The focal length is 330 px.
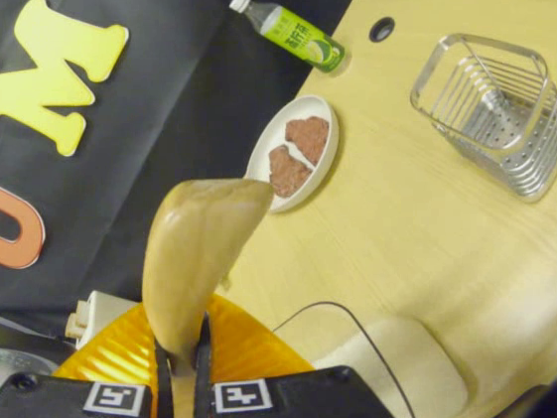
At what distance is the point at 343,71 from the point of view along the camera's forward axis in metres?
0.493

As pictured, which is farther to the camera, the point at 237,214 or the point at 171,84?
the point at 171,84

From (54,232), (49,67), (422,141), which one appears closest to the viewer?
(422,141)

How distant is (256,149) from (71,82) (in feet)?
1.437

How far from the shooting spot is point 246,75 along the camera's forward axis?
0.632m

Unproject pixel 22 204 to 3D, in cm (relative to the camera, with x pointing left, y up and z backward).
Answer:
(60.9, -0.7, -58.6)

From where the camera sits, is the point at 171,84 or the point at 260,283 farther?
the point at 171,84

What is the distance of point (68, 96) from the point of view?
535 mm

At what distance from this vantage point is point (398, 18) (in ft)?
1.394

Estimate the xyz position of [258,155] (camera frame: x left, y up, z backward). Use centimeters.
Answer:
(3.7, 11.6, -60.7)

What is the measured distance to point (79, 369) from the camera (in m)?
0.072

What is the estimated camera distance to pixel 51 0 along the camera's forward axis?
0.408 metres

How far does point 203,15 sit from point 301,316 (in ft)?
2.118

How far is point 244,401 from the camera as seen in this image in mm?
67

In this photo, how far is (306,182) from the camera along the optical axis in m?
0.451

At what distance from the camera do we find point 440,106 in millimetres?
322

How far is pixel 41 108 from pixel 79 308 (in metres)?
0.516

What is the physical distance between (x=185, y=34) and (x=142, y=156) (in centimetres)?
32.2

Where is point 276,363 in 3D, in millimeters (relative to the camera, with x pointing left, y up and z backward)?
(-4, -57, -93)

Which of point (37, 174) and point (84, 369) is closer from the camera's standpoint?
point (84, 369)

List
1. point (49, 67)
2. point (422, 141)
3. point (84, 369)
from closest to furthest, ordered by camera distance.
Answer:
point (84, 369)
point (422, 141)
point (49, 67)

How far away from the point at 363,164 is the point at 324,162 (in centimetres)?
6.0

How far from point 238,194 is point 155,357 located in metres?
0.066
